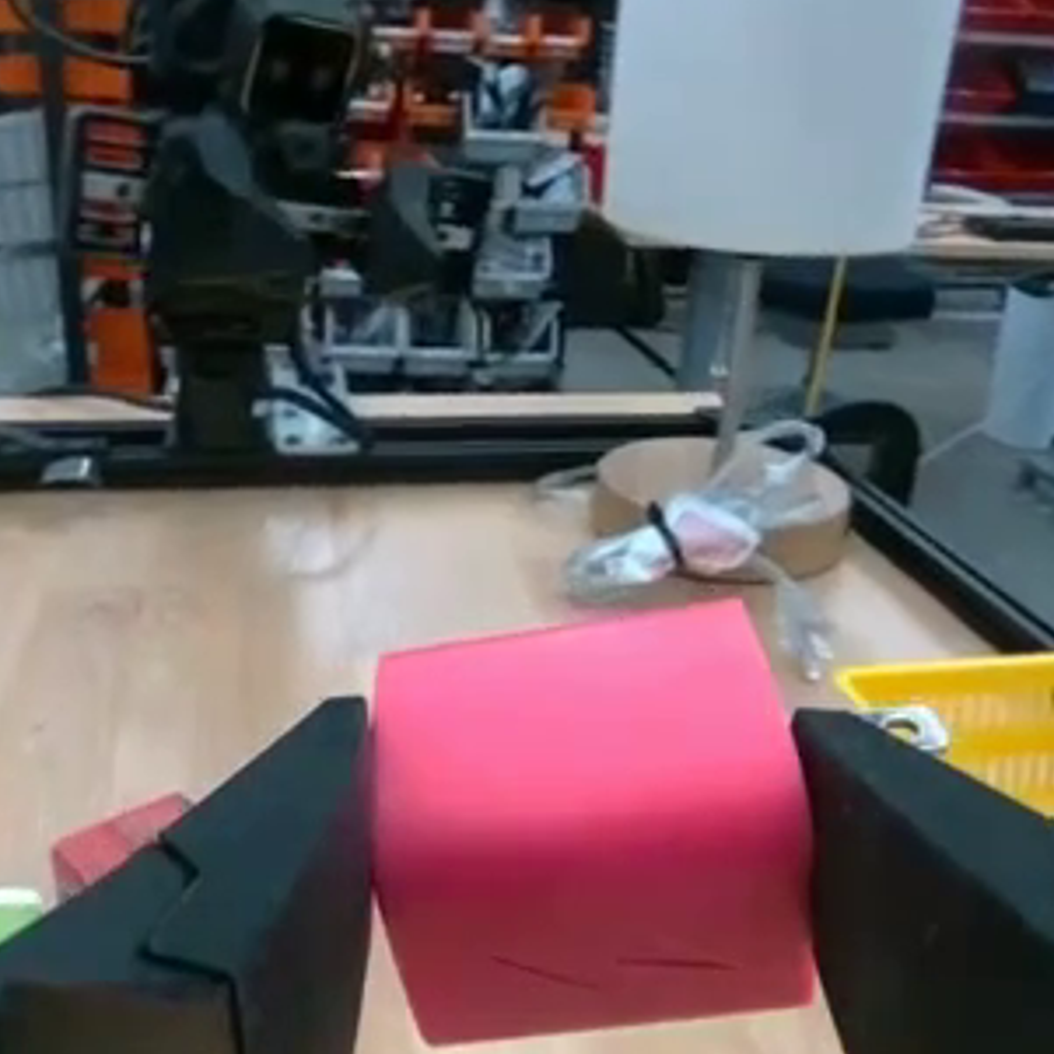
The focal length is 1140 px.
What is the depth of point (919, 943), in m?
0.078
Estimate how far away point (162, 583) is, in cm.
55.9
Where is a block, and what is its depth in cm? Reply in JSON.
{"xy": [590, 821], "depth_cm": 10.0}
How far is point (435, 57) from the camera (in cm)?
208.8
